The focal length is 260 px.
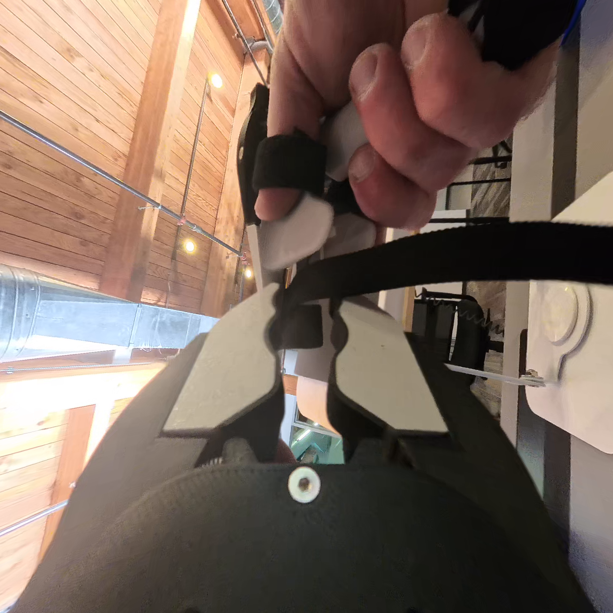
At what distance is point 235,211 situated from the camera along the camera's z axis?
3.492 metres

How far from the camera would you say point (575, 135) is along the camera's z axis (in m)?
0.278

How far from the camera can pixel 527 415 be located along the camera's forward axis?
32.9 centimetres

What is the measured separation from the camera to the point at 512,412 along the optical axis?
1.214 feet

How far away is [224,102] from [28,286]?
11.637 ft

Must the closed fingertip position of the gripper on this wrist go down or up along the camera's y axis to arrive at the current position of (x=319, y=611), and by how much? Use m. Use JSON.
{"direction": "down", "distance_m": 0.053}

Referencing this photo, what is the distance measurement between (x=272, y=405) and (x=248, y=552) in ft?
0.104

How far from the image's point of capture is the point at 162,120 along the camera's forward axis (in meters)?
2.345

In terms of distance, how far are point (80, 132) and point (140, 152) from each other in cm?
41.9

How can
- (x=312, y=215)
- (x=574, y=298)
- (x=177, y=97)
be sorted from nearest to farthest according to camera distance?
(x=312, y=215) < (x=574, y=298) < (x=177, y=97)

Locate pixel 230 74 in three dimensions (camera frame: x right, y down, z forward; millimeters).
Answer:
(-1065, -3262, 3611)

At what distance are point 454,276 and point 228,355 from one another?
0.075 meters

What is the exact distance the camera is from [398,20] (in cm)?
9.5

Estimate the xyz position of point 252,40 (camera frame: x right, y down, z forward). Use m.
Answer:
(-0.782, -3.852, 3.718)

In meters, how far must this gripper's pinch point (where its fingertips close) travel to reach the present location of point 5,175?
2.707

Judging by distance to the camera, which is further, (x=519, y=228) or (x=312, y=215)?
(x=312, y=215)

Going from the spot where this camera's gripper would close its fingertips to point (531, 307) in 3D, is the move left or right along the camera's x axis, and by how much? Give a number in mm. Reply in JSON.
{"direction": "right", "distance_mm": 291}

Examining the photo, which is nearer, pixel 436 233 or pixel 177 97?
pixel 436 233

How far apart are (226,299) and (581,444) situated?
343.2 cm

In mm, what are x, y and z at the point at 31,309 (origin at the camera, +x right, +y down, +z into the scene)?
(-1346, 16, 1260)

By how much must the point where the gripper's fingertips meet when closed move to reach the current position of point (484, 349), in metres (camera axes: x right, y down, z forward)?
(0.989, 0.251, 1.288)

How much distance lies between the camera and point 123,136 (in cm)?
237.5

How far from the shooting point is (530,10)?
2.73 inches

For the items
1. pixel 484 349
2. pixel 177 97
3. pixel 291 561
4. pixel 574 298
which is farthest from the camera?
pixel 177 97

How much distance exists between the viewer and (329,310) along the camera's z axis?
0.394ft

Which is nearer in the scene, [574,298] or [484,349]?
[574,298]

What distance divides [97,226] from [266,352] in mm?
2920
